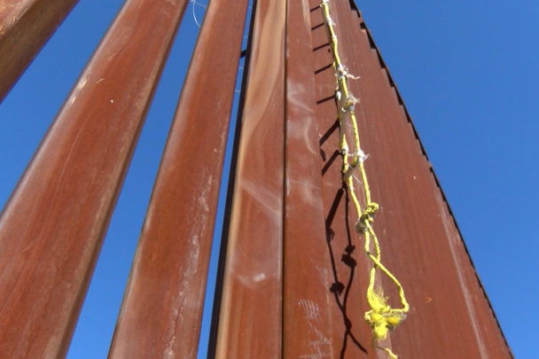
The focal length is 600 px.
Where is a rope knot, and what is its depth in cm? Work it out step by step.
Location: (382, 316)
Endpoints: (373, 292), (387, 334)
Apparent size = √((387 - 373)² + (334 - 292)²) = 44 px
Actual size ≈ 7.0 cm
Distance = focal length · actual size / apparent size = 600 · 7.0 / 44 = 95.5 cm
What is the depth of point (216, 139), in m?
1.172
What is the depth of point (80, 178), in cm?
92.6
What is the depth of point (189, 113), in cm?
120.6
